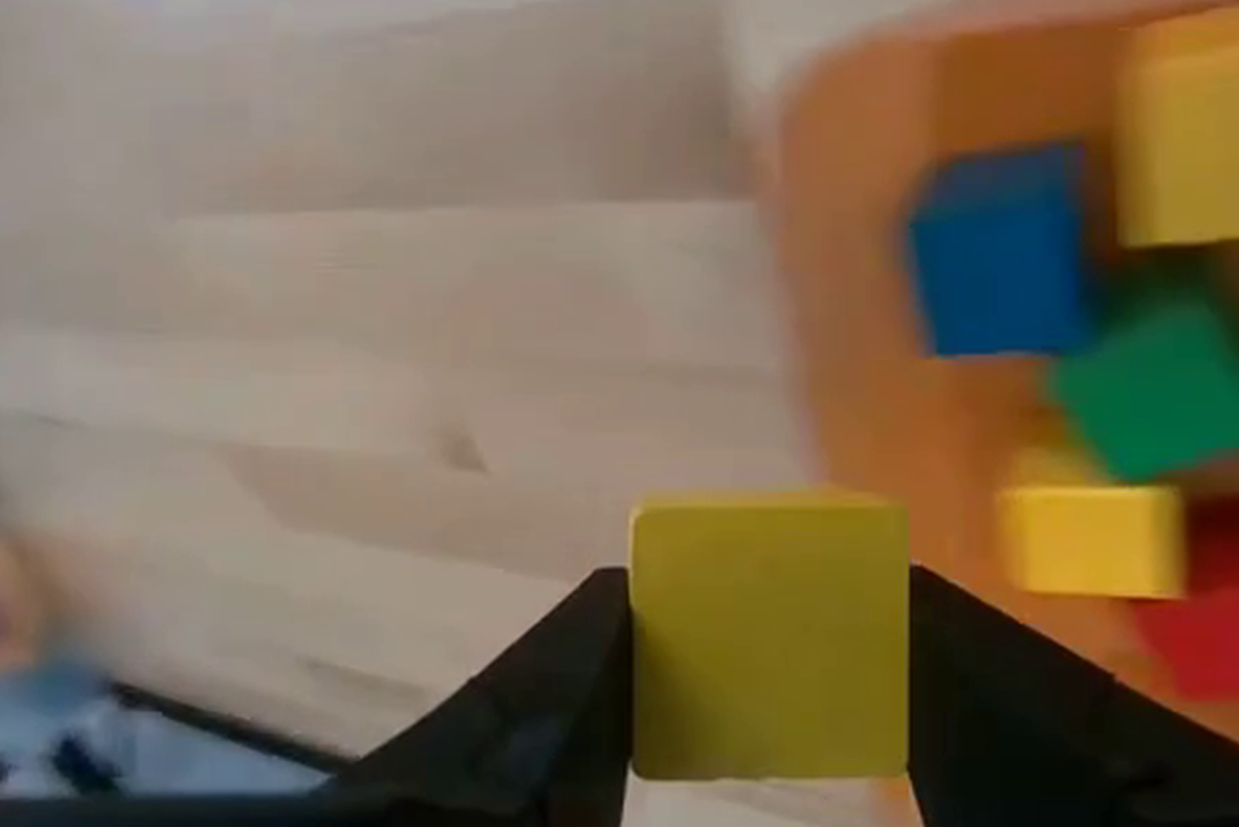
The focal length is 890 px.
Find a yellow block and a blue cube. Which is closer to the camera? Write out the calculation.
Yellow block: pixel (765, 572), depth: about 9.1 cm
Blue cube: pixel (998, 234), depth: about 15.3 cm
Comparison: 9.1 < 15.3
Closer to the camera: yellow block
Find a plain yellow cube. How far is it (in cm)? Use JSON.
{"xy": [1089, 528], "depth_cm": 18.1}
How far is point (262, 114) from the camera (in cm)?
25.1
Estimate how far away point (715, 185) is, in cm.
20.8
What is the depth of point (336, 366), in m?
0.307
